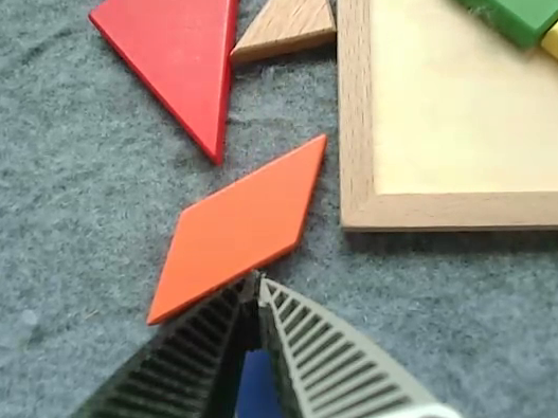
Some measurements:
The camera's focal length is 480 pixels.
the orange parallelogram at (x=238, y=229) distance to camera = 138mm
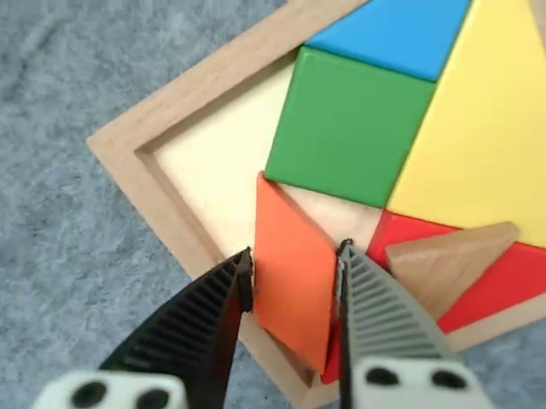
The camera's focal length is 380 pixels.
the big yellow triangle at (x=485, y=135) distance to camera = 100mm
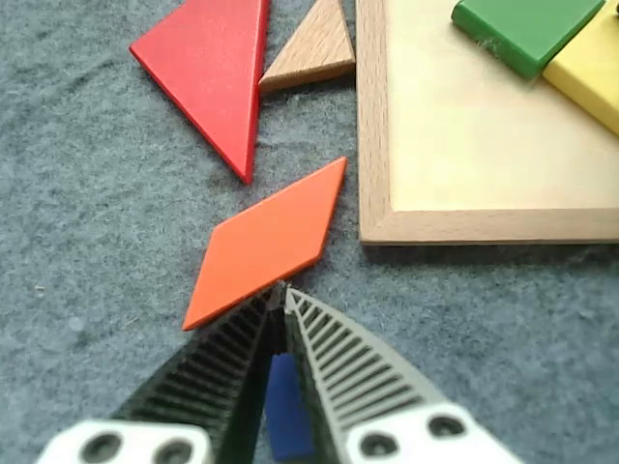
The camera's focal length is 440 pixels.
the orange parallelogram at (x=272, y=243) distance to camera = 138mm
